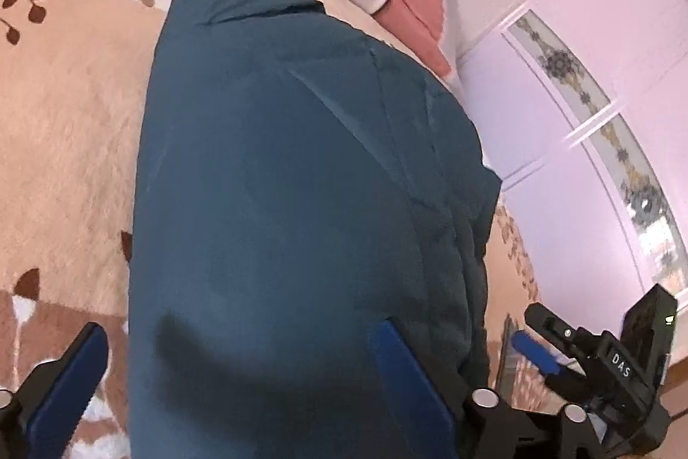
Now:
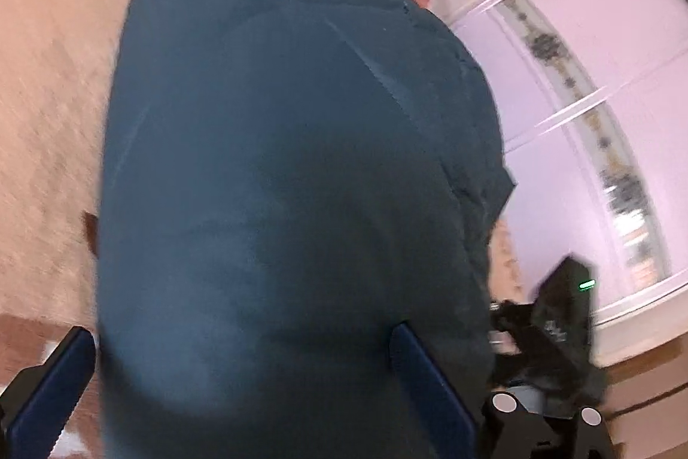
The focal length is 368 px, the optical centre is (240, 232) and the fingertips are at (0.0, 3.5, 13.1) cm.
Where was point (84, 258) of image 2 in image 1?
[121, 265]
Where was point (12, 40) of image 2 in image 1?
[57, 92]
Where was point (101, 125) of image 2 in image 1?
[133, 163]
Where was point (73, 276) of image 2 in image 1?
[111, 277]
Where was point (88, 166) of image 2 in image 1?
[124, 194]
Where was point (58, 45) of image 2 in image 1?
[96, 97]
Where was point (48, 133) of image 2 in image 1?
[92, 168]
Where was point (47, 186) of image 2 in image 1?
[93, 209]
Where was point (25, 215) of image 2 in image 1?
[75, 230]
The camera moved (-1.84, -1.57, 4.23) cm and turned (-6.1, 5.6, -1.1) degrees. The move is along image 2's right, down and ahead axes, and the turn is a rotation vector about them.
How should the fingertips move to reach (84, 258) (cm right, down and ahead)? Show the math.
Match in image 1: (121, 265)
Lens distortion: small
Without the rotation = (121, 265) rotated by (6.1, -5.6, 1.1) degrees = (80, 223)
Disparity in y = 223 - 258 = -35 px
Pixels from centre = 223 - 232 = -9 px
Depth = (focal length * move down - pixels from centre * move ahead) / disparity = (368 * (-1.57) - (-9) * 4.23) / (-35) = (-577.76 - (-38.07)) / (-35) = -539.69 / (-35) = 15.4 cm
Right of the camera: about -7.0 cm
Down from the camera: about 1.2 cm
Offset = (right, down, depth) - fingertips = (-7.0, 1.2, 15.4) - (0.0, 3.5, 13.1) = (-7.0, -2.3, 2.3) cm
Is that point where the fingertips would close? no
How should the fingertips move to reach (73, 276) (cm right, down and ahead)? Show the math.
Match in image 1: (111, 277)
Lens distortion: large, but it has little effect on this depth
Without the rotation = (111, 277) rotated by (6.1, -5.6, 1.1) degrees = (70, 236)
Disparity in y = 236 - 276 = -40 px
Pixels from centre = 236 - 232 = 4 px
Depth = (focal length * move down - pixels from centre * move ahead) / disparity = (368 * (-1.57) - 4 * 4.23) / (-40) = (-577.76 - 16.92) / (-40) = -594.68 / (-40) = 14.9 cm
Right of the camera: about -7.4 cm
Down from the camera: about 1.9 cm
Offset = (right, down, depth) - fingertips = (-7.4, 1.9, 14.9) - (0.0, 3.5, 13.1) = (-7.4, -1.6, 1.8) cm
Is that point where the fingertips would close? no
